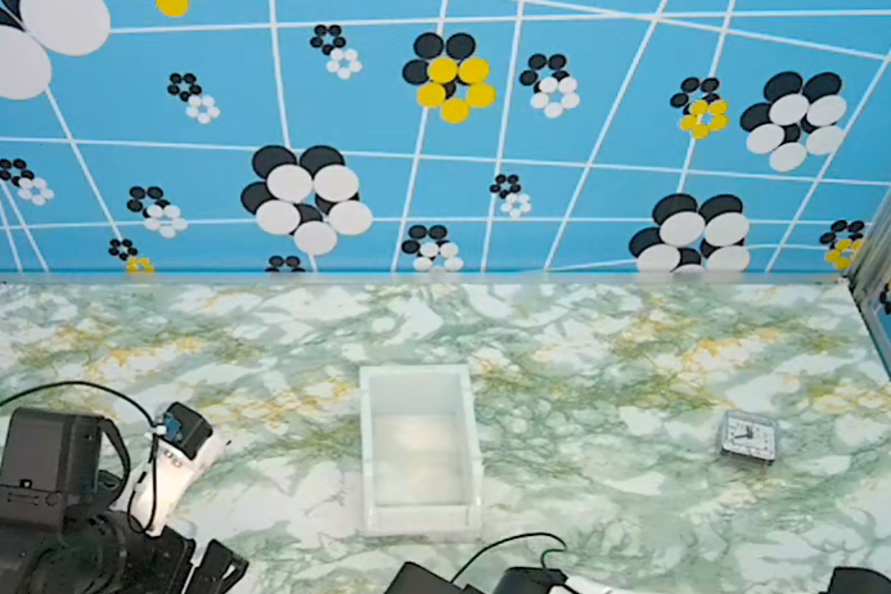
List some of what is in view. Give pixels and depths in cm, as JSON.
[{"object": "small silver square object", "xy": [748, 436], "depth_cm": 104.2}]
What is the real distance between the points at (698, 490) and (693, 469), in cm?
2.5
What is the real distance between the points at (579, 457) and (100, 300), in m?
0.622
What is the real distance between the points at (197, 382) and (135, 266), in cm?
23.1
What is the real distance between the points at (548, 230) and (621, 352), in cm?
18.8
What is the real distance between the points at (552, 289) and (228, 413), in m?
0.448
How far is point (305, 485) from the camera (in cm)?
103.4
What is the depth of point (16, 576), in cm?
52.5
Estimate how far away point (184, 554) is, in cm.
67.9
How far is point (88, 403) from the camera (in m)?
1.109
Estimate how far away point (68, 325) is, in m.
1.185
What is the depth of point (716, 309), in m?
1.191
